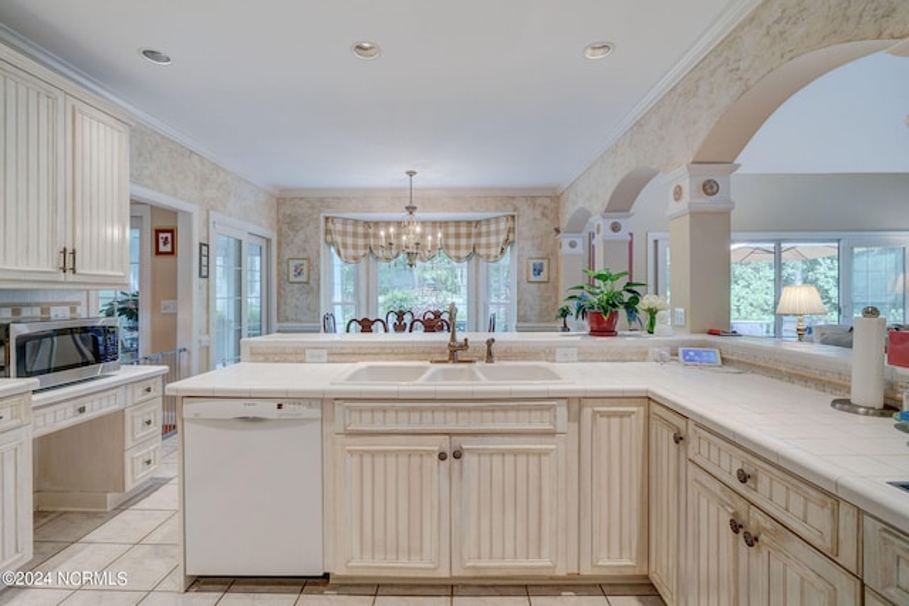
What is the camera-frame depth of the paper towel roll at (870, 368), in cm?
136.5
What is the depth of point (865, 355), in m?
1.38
